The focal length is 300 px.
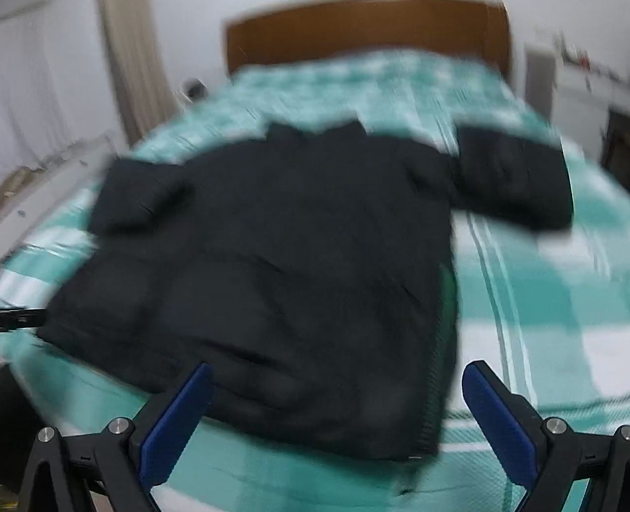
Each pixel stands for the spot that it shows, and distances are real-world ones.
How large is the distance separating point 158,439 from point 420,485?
0.487 ft

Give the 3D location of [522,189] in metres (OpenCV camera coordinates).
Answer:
(0.246, -0.084, 0.295)

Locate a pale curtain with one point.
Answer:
(121,45)

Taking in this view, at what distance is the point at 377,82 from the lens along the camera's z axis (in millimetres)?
1262

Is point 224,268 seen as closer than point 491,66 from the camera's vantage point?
Yes

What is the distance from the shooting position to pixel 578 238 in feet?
0.870

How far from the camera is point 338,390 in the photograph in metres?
0.159

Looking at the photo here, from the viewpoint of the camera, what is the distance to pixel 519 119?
70.0 cm

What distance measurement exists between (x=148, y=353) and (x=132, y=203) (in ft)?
0.902

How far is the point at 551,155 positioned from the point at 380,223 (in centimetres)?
27.9

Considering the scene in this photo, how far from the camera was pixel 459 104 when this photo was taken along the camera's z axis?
2.971ft

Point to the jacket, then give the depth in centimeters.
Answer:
(273, 266), 23.9 centimeters

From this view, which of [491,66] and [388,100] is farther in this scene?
[491,66]

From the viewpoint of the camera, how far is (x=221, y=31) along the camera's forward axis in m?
1.686

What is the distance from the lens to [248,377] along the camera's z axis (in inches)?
6.70

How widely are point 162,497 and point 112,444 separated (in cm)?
15.5

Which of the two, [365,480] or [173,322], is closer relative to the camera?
[365,480]

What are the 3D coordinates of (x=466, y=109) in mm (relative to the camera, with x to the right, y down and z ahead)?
(489, -492, 827)

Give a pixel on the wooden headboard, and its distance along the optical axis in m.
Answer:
(366, 32), 1.437 m

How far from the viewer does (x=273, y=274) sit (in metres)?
0.233
